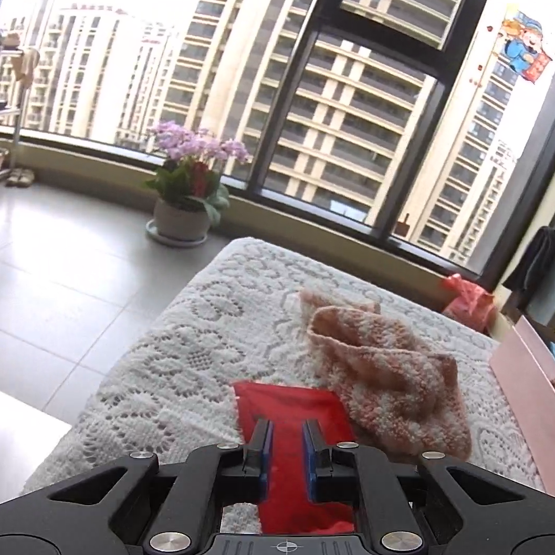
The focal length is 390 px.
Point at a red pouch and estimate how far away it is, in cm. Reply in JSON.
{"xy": [288, 511], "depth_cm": 17.2}
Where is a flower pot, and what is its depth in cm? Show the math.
Pixel: (183, 227)
Endpoints: (174, 242), (184, 209)
Size in the image = sqrt((184 - 174)**2 + (242 - 209)**2) = 34 px
Real size ~ 14.3 cm
Depth = focal length * real size / size in the image = 390 * 14.3 / 34 = 164.0 cm
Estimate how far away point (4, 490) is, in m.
0.54
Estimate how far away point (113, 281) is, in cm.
124.7
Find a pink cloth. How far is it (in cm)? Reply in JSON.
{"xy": [396, 388], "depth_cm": 23.4}
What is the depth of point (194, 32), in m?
1.46
